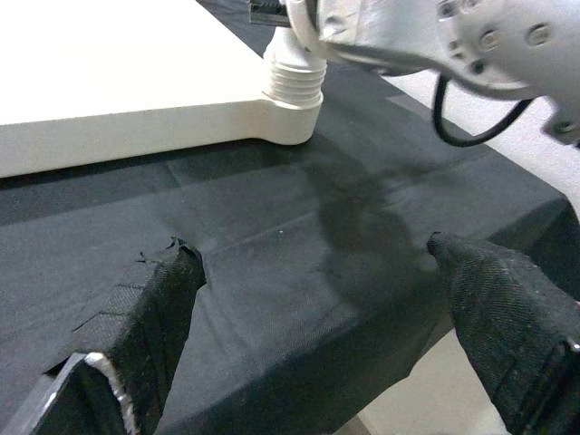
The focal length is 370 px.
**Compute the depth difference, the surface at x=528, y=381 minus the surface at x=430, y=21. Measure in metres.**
-0.074 meters.

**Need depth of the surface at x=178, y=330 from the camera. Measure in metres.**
0.087 meters.

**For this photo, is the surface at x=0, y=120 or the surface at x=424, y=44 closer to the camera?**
The surface at x=424, y=44.

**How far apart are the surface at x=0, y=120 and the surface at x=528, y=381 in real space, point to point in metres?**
0.267 meters.

